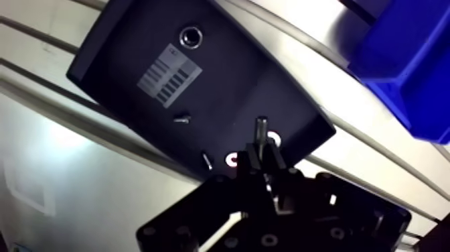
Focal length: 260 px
breadth of the round nut (centimeters) = 1.8
the white barcode label compared to the slim grey bolt, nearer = slim grey bolt
